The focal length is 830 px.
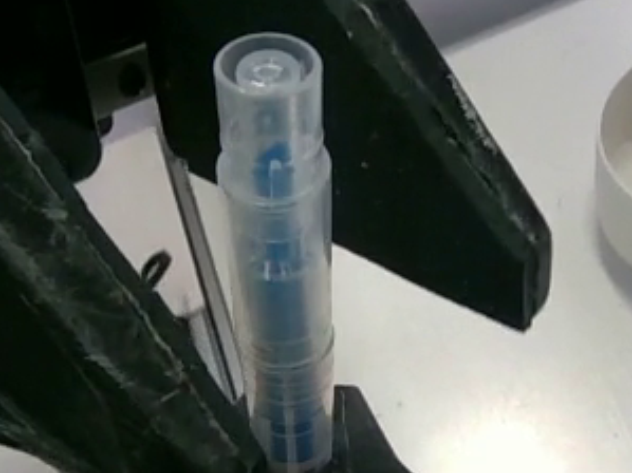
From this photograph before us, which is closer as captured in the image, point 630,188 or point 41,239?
point 41,239

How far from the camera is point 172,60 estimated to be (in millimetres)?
136

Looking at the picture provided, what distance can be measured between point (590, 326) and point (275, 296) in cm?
46.6

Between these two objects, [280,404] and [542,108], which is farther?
[542,108]

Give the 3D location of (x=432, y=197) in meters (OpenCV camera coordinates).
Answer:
(0.014, -0.005, 0.103)

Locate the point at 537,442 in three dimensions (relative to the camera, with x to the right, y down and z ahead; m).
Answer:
(0.134, 0.124, 0.488)

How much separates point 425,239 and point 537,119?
0.55 metres

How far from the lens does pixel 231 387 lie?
0.57 m

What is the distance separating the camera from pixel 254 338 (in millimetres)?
100

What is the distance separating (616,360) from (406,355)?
0.13 m

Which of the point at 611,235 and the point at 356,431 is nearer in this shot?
the point at 356,431

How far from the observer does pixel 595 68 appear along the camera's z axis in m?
0.64

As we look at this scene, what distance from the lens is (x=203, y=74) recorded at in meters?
0.13

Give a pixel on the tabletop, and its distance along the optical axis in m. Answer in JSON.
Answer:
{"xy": [592, 391], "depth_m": 0.497}

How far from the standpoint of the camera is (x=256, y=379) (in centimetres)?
10.5

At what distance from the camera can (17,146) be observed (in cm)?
7.7

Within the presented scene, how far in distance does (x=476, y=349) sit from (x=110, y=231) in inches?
11.99

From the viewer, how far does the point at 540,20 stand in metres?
0.69
